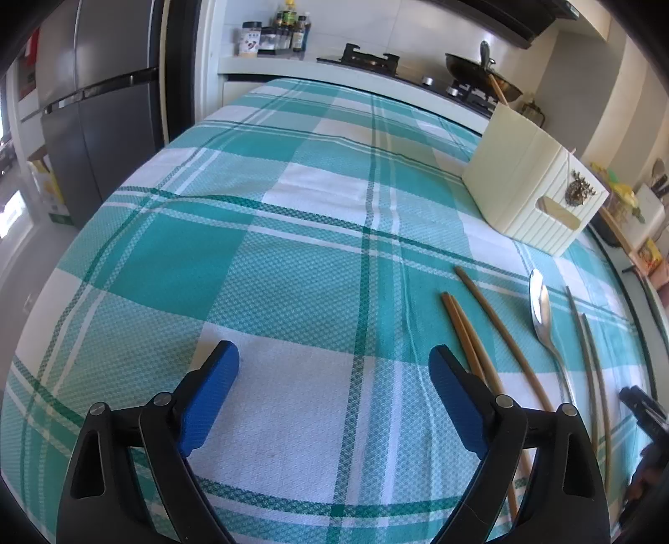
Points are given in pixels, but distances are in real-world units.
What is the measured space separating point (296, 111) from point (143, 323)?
369mm

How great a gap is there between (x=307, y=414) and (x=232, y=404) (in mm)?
34

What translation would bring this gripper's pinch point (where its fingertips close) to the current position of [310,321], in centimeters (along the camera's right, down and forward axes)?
(-1.2, -1.2, 0.4)

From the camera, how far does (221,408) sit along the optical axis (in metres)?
0.097

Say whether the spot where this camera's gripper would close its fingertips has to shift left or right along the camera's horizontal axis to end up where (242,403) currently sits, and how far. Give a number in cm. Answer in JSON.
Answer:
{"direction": "left", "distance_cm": 4.0}

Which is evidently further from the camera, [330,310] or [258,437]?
[330,310]

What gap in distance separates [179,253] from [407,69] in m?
1.233

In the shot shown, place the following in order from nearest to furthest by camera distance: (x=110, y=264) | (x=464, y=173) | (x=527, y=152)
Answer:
1. (x=110, y=264)
2. (x=527, y=152)
3. (x=464, y=173)

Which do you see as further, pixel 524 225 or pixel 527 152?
pixel 524 225

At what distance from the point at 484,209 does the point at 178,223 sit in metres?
0.298

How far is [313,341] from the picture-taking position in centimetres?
12.7

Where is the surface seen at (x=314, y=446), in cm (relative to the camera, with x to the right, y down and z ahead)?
(-0.8, 7.4, 9.6)

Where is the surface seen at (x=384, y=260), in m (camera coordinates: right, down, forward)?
(0.035, -0.011, 0.172)

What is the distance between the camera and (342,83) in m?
0.507

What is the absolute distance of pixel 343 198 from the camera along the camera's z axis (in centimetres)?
20.7

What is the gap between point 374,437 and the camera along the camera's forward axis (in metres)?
0.101

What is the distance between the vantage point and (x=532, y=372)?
0.441 ft

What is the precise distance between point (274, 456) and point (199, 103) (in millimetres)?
738

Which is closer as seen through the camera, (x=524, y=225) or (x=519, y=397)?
(x=519, y=397)

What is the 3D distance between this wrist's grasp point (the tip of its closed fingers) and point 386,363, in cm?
3.0

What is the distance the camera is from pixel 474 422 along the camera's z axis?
0.213ft

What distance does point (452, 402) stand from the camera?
3.27 inches

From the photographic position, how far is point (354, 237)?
0.595 ft

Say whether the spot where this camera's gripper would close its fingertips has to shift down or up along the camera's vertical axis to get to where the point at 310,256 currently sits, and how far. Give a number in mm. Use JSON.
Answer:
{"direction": "up", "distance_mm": 48}

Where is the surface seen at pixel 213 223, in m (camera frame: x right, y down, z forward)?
(-0.081, -0.037, 0.162)

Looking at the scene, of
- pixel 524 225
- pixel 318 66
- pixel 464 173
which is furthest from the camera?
pixel 318 66

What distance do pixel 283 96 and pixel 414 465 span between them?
54.2 cm
